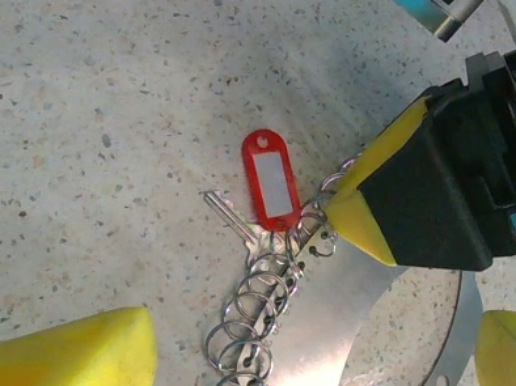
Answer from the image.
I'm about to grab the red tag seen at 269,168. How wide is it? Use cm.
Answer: 2.2cm.
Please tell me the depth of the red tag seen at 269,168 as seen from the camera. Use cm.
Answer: 24.2cm.
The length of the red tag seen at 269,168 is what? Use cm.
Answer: 4.9cm.
